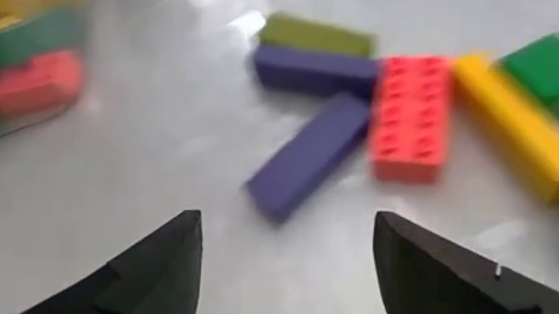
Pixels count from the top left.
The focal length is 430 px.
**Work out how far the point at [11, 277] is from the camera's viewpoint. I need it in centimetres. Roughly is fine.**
Somewhere near 24 centimetres.

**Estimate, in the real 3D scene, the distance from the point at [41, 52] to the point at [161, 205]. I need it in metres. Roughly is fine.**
Roughly 0.17 metres in a straight line.

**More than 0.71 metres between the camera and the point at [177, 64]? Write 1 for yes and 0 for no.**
0

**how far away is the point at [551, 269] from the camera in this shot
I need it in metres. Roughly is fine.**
It's 0.18 metres away.

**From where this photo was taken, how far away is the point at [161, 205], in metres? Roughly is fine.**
Looks like 0.24 metres.

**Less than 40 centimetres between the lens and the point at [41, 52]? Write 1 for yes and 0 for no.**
1

